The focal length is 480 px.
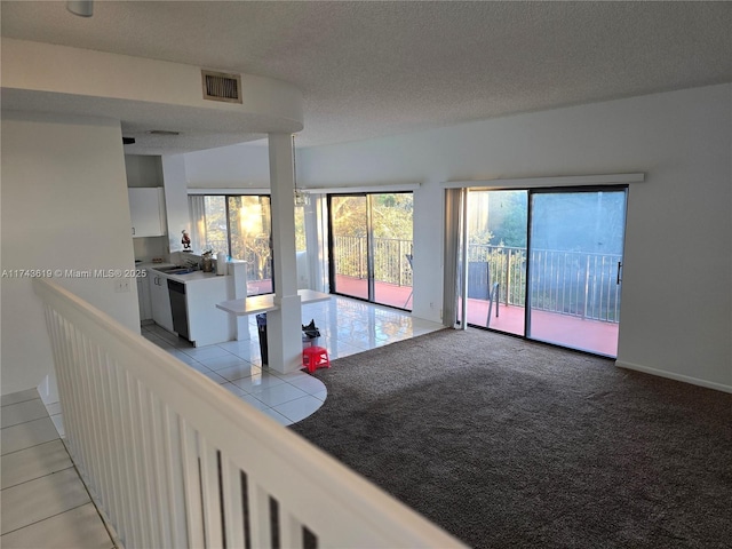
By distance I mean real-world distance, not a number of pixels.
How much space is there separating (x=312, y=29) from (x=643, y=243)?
3907 mm

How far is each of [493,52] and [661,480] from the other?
296 centimetres

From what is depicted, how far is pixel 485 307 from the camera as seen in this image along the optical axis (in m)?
6.80

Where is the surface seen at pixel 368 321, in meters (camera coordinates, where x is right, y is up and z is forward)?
(0.04, -0.71, 7.20)

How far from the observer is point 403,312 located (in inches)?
303

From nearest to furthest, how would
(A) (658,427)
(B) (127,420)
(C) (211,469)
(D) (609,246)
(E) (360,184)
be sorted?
(C) (211,469) < (B) (127,420) < (A) (658,427) < (D) (609,246) < (E) (360,184)

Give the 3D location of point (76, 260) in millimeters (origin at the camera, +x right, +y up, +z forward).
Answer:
(-2295, 113, 3816)

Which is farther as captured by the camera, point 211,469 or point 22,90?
point 22,90

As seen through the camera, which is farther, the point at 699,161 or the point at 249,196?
the point at 249,196

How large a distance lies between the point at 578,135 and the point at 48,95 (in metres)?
4.79

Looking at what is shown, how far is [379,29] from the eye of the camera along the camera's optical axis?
266 cm

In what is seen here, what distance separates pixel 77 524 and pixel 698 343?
5.07m

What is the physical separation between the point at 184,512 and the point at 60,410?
2.43 metres

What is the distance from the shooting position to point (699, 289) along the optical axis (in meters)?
4.51

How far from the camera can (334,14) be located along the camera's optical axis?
2.44 metres

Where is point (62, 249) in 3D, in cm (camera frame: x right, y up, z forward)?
(-236, 19, 374)

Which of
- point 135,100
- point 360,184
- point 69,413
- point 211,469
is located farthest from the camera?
point 360,184

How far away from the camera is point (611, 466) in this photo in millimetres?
3270

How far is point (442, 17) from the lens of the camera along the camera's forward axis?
98.7 inches

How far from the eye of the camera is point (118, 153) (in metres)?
3.89

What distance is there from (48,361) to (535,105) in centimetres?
506

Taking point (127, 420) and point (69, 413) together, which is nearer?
point (127, 420)

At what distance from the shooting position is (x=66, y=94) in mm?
2900
